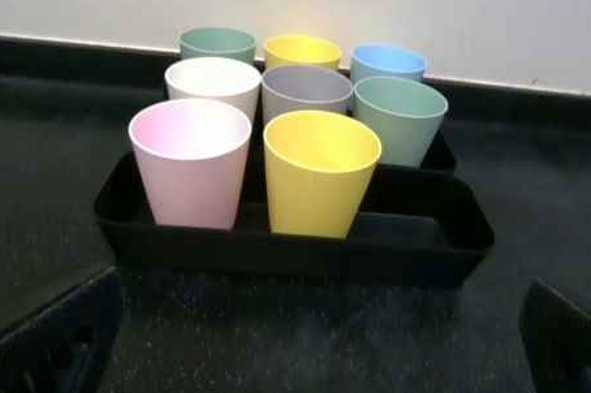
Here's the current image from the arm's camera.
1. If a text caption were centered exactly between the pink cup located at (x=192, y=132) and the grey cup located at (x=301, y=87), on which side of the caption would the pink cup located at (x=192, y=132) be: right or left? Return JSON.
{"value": "left"}
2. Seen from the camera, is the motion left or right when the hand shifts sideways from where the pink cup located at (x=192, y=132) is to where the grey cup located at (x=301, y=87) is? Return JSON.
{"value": "right"}
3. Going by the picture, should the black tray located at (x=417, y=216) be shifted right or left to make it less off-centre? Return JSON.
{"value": "left"}
